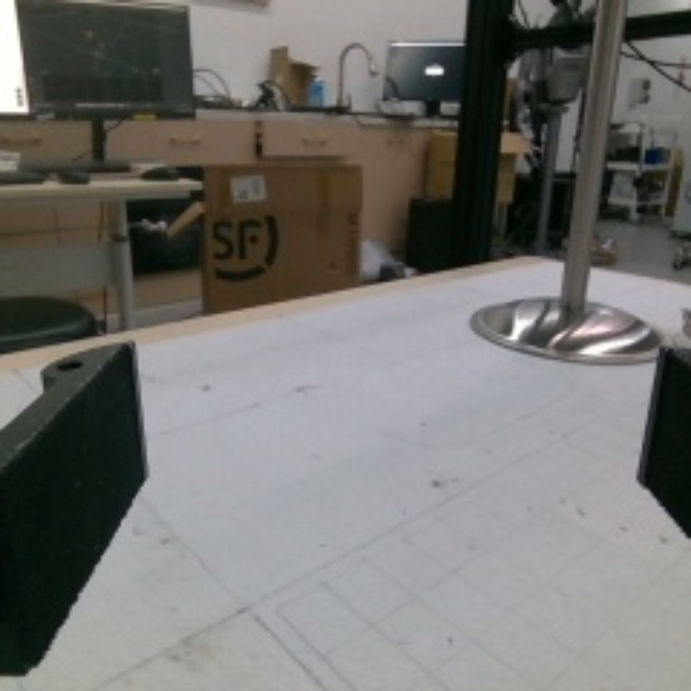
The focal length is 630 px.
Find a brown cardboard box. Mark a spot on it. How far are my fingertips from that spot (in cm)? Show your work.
Where the fingertips would meet: pixel (388, 380), depth ≈ 11.2 cm
Brown cardboard box: pixel (283, 208), depth ≈ 195.8 cm
Forward = object depth − fingertip depth = 195.8 − 11.2 = 184.6 cm
Right of the fingertips ≈ -15.1 cm
Down from the fingertips ≈ -42.7 cm
Distance = √(forward² + right² + down²) = √(184.6² + (-15.1)² + (-42.7)²) = 190.1 cm
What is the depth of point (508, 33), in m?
1.39
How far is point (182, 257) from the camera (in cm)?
271.2
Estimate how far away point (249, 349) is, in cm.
42.3
